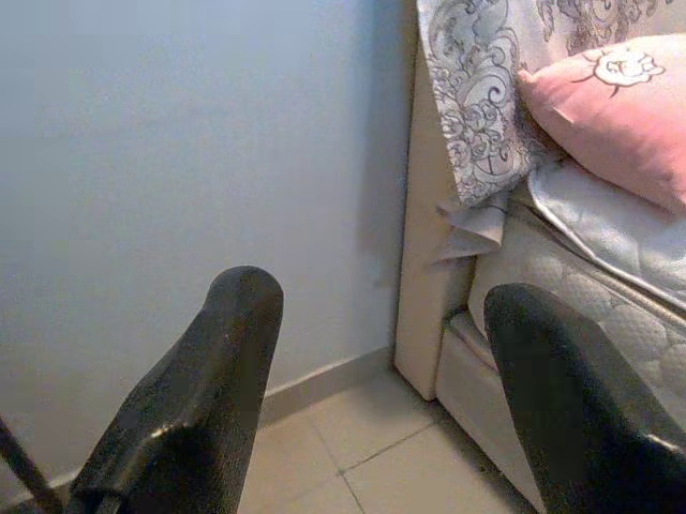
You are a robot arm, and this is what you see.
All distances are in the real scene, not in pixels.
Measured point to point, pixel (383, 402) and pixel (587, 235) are 61 cm apart.
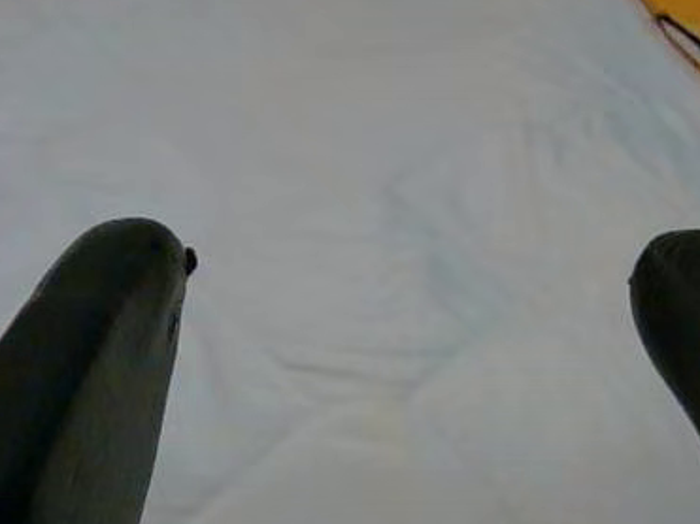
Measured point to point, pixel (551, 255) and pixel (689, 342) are 28 cm apart.
